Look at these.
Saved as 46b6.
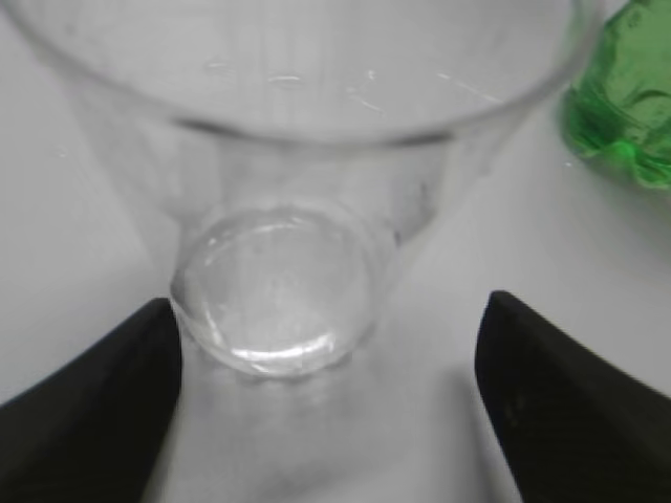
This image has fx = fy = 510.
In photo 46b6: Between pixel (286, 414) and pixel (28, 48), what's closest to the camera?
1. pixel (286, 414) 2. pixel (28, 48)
1.
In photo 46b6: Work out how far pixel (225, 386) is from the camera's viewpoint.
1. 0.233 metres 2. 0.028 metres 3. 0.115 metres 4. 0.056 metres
3.
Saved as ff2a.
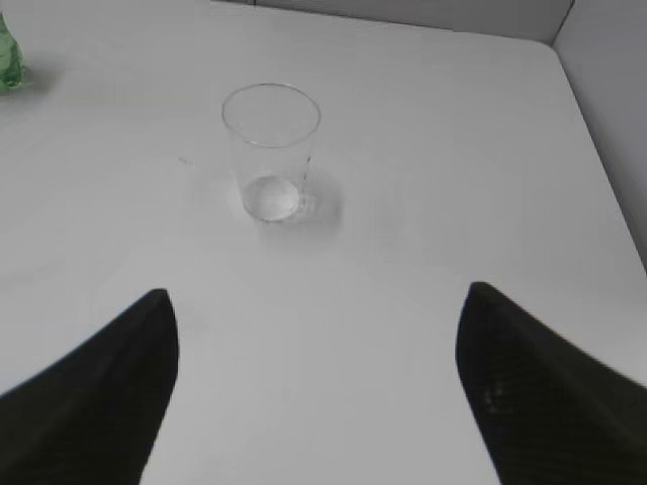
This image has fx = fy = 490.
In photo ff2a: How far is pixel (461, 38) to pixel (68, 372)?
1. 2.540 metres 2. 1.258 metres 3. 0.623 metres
3.
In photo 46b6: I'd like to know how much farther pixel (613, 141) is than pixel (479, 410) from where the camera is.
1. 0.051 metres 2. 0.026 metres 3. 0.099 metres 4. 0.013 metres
1.
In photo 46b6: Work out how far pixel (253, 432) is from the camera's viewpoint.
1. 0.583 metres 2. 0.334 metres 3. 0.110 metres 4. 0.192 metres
3.
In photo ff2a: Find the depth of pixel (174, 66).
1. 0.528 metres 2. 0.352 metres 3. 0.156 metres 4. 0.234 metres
1.
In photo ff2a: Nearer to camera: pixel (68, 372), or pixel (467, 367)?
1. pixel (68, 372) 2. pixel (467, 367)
1.
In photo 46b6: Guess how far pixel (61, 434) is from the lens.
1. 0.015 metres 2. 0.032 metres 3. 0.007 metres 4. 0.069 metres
4.
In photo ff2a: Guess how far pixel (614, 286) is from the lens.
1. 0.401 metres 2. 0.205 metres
1.
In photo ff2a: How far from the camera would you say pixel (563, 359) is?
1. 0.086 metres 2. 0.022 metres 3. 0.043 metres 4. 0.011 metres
1.
